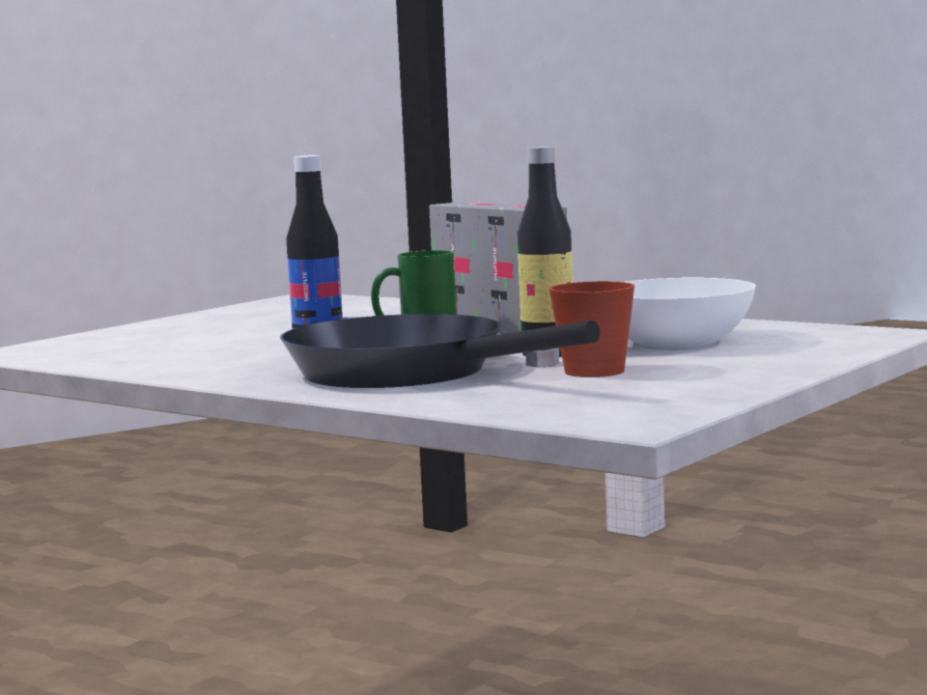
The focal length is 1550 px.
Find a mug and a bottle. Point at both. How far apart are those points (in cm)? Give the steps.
Mug: at (421, 283), depth ~ 182.9 cm
Bottle: at (312, 251), depth ~ 176.4 cm
Difference in the image plane ~ 12.7 cm
Depth difference = 182.9 - 176.4 = 6.5 cm
Total distance = sqrt(difference in the image plane**2 + depth difference**2) = sqrt(12.7**2 + 6.5**2) = 14.3 cm
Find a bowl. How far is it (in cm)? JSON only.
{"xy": [687, 314], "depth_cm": 167.9}
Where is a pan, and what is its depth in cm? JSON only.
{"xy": [414, 358], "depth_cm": 156.9}
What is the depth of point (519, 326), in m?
1.870
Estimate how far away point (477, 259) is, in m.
1.923
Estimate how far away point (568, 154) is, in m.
5.456
